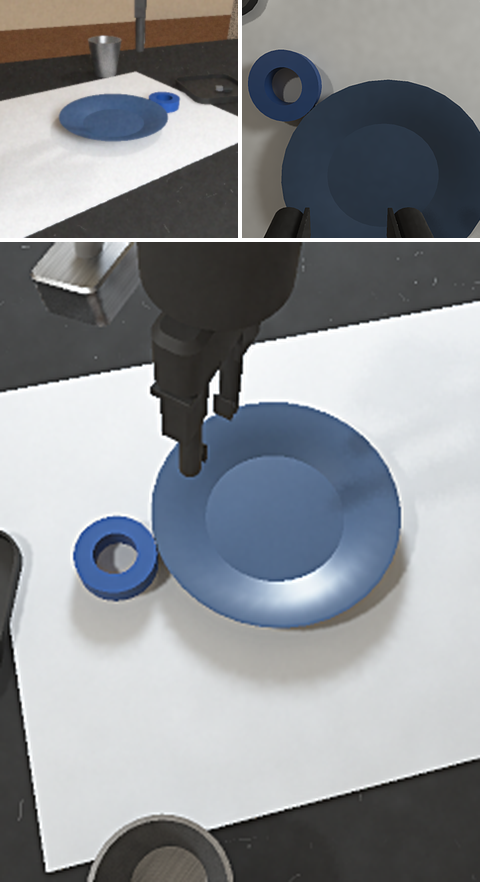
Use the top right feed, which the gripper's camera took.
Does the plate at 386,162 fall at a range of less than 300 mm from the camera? yep
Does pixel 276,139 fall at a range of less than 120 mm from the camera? nope
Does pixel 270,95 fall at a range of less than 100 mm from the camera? nope
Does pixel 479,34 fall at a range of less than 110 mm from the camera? nope
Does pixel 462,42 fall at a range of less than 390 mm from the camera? yep
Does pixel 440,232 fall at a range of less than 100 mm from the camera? nope
